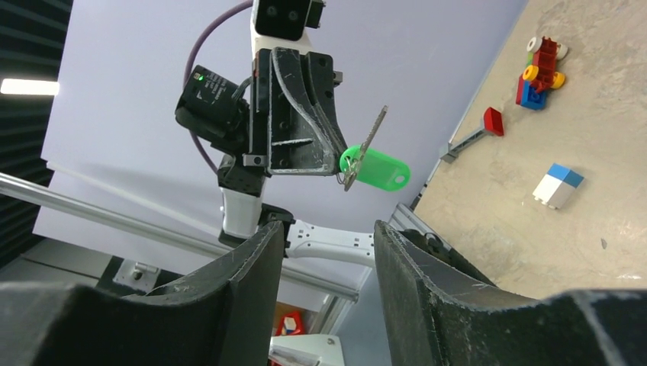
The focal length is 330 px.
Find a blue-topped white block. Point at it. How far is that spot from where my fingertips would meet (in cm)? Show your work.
Where the fingertips would meet: at (325, 246), depth ≈ 14.8 cm
Blue-topped white block: at (560, 182), depth ≈ 49.1 cm
Ahead = object depth - fingertip depth = 49.1 - 14.8 = 34.3 cm
Right of the fingertips ≈ 34.7 cm
Down from the fingertips ≈ -3.4 cm
Straight-line distance = sqrt(ahead^2 + right^2 + down^2) = sqrt(34.3^2 + 34.7^2 + (-3.4)^2) = 48.9 cm
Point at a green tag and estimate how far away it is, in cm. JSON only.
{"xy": [384, 173], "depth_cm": 20.5}
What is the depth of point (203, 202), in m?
0.908
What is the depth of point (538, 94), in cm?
60.2
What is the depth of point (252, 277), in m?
0.092
